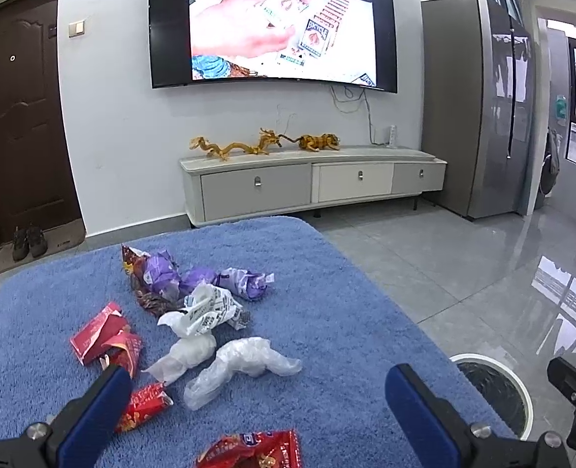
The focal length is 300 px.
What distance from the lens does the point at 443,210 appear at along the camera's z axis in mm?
2168

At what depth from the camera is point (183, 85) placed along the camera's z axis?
1378mm

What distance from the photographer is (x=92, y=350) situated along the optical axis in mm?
235

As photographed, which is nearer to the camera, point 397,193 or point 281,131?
point 281,131

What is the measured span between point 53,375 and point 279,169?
54.25 inches

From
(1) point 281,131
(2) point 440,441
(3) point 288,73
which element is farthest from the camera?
(1) point 281,131

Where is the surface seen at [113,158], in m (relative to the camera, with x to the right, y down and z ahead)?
(-0.898, -0.430, 1.367)

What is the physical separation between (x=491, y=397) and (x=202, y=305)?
0.650 m

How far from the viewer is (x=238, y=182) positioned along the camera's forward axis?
1.428 metres

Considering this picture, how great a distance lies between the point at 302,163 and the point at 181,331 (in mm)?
1397

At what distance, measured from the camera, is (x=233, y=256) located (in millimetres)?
444

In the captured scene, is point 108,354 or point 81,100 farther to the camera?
point 81,100

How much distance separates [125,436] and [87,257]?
363 mm

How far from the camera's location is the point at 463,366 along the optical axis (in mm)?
514

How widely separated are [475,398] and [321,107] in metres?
1.812

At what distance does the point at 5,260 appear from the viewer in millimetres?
1360

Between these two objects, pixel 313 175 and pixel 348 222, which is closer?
pixel 313 175

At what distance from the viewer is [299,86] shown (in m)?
1.649

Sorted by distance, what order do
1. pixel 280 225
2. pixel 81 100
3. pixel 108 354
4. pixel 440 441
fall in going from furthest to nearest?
pixel 81 100 > pixel 280 225 > pixel 108 354 > pixel 440 441

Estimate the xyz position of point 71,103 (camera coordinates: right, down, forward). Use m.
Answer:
(-1.069, -0.723, 1.149)

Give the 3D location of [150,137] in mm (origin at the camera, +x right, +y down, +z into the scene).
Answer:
(-701, -528, 1413)

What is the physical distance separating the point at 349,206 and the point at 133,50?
1.661 m

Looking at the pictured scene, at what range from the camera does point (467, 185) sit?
193.1 cm
